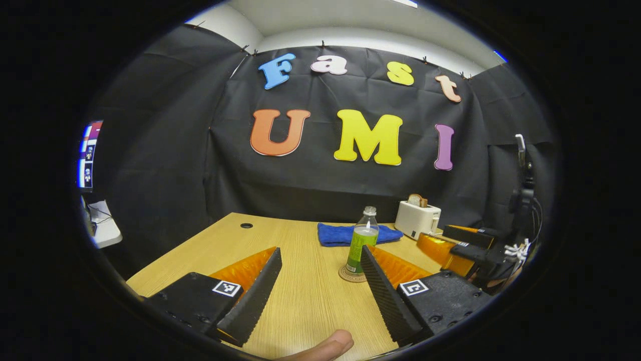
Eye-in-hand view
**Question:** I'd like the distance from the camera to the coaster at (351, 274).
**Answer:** 0.323 m

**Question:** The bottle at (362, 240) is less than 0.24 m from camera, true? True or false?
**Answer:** false

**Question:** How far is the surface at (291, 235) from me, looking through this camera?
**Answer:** 0.544 m

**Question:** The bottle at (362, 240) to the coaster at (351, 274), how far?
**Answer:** 0.114 m

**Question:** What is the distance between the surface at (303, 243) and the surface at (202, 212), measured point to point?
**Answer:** 0.586 m

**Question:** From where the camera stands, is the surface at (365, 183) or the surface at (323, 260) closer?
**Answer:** the surface at (323, 260)

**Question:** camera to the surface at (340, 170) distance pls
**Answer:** 0.728 m

